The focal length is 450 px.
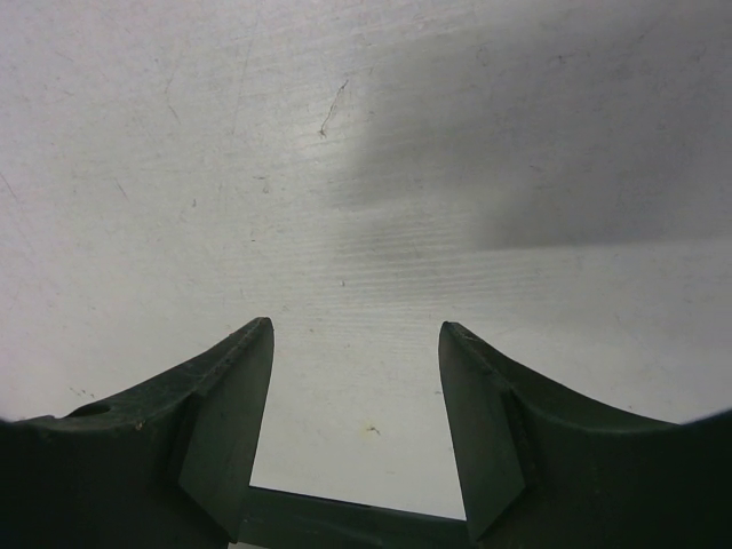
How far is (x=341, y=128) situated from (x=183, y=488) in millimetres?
117

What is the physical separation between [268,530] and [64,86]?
1.378 feet

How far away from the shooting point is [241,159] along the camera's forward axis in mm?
170

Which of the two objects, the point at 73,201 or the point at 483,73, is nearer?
the point at 483,73

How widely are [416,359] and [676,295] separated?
10.9 centimetres

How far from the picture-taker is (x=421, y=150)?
0.489 ft

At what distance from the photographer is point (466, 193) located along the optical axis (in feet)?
0.508

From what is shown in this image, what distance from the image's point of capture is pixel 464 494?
0.371 feet

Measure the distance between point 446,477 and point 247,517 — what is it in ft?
0.800

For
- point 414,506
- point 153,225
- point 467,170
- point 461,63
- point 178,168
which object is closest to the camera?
point 461,63

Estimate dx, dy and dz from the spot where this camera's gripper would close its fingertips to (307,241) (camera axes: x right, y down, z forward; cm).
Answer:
(-2.1, -3.2, 3.9)

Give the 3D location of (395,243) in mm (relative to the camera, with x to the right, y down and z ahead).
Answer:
(12, -12, 176)

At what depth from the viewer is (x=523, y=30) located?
0.120 meters

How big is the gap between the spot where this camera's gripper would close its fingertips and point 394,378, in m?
0.091

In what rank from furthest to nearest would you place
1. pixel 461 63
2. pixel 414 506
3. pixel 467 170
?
pixel 414 506 → pixel 467 170 → pixel 461 63

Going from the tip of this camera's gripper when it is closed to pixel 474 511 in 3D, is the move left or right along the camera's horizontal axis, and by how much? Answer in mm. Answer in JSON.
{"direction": "right", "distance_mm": 29}

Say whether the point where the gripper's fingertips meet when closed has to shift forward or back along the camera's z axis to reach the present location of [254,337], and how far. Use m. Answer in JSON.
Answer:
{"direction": "back", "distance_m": 0.026}

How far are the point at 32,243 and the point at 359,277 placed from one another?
184 millimetres

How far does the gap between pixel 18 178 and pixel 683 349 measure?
0.979 ft

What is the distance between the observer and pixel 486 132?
0.458 feet

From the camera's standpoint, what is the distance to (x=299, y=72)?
5.64 inches

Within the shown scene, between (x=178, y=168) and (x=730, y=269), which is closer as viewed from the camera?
(x=730, y=269)

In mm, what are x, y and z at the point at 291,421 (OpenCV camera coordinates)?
(-47, 95, 288)

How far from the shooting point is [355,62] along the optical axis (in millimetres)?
137

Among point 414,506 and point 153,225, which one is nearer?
point 153,225

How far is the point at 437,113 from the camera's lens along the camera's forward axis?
0.459 ft

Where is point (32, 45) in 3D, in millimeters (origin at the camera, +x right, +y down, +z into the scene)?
(-120, -83, 162)
